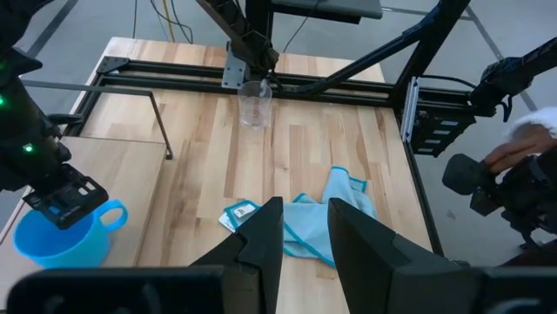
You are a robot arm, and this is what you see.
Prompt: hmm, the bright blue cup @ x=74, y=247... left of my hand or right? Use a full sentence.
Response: With respect to the fingers, the bright blue cup @ x=74, y=247 is located on the left.

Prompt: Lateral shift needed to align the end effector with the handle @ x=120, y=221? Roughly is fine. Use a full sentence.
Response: The horizontal offset in the image from the tool tip to the handle @ x=120, y=221 is 27 cm to the left.

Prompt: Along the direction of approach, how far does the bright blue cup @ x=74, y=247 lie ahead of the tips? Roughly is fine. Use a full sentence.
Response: Depth-wise, along the approach, the bright blue cup @ x=74, y=247 lies in front of the fingers by 19 cm.

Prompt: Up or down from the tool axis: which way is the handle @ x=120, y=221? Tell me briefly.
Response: The gripper should go down.

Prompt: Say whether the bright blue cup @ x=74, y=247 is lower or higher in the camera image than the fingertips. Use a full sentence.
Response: In the camera image, the bright blue cup @ x=74, y=247 appears lower than the fingertips.

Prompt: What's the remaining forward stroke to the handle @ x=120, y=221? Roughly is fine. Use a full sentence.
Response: The remaining forward travel before the fingers are even with the handle @ x=120, y=221 is 29 cm.

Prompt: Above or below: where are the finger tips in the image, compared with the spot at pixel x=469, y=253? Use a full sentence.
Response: The finger tips appear above the spot at pixel x=469, y=253 in the image.

